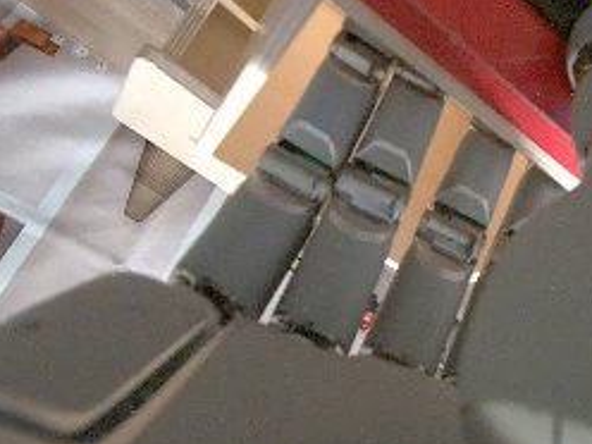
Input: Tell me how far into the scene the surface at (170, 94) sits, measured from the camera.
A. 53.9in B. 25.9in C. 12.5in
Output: C
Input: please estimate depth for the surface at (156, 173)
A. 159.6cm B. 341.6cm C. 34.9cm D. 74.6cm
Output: D
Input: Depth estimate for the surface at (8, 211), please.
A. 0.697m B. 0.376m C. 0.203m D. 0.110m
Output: A
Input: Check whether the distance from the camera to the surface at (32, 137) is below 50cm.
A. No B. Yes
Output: A
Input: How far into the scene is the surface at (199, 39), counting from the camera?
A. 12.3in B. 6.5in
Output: A
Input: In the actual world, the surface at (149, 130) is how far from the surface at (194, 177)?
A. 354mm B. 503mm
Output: A
